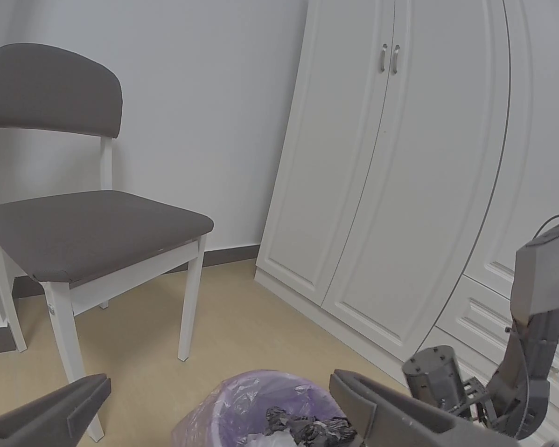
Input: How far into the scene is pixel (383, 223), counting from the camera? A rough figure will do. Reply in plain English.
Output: Depth: 832 mm.
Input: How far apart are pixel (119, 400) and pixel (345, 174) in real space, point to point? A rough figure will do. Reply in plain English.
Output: Roughly 1001 mm in a straight line.
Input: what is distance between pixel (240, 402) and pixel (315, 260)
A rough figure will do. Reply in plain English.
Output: roughly 722 mm
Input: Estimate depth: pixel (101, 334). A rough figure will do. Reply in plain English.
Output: Depth: 557 mm.
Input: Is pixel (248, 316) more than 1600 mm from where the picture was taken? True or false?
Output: False
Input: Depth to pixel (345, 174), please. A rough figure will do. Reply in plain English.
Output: About 914 mm from the camera.
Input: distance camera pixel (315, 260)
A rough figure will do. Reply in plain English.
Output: The depth is 996 mm.
